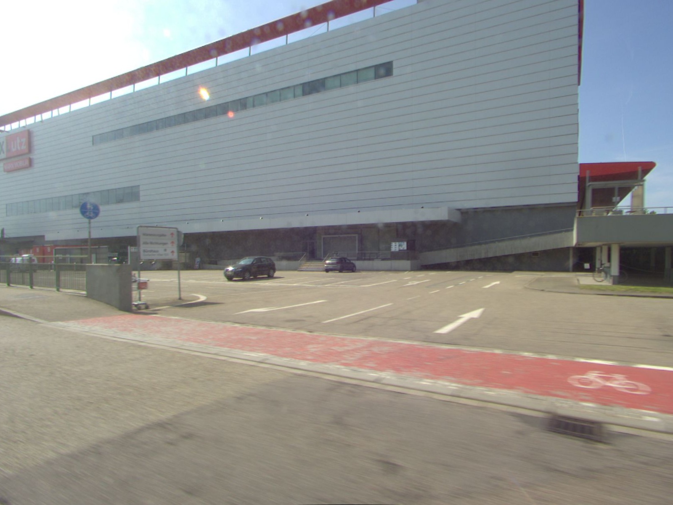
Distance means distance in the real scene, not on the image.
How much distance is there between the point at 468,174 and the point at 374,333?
36533 mm

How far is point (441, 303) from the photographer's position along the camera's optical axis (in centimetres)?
1420

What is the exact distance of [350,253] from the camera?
4338 cm

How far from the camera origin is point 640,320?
1026 cm

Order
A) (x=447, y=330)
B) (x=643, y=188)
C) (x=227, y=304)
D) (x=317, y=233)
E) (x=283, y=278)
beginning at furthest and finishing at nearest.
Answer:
1. (x=317, y=233)
2. (x=283, y=278)
3. (x=643, y=188)
4. (x=227, y=304)
5. (x=447, y=330)

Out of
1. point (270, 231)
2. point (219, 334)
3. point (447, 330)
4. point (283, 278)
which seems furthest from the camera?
point (270, 231)

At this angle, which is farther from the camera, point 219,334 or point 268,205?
point 268,205

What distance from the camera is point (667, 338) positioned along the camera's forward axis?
8010mm

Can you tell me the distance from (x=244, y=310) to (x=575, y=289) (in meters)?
15.5

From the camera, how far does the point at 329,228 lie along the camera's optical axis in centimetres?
5043

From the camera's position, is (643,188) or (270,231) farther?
(270,231)

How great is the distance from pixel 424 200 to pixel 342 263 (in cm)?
1200

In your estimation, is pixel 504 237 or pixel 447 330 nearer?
pixel 447 330

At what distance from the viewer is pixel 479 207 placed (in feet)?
135

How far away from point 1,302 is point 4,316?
1810mm

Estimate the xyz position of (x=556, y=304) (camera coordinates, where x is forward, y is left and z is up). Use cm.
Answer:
(1383, -748, -169)

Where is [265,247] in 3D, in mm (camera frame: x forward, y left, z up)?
(55683, 9536, 605)

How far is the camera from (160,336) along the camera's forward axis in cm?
797

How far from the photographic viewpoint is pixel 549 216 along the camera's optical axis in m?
38.6

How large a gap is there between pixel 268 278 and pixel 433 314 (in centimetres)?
2083

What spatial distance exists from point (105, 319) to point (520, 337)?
953 cm

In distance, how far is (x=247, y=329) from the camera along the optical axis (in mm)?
8969

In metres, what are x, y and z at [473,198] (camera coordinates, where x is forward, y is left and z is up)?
(41.46, -13.81, 5.18)
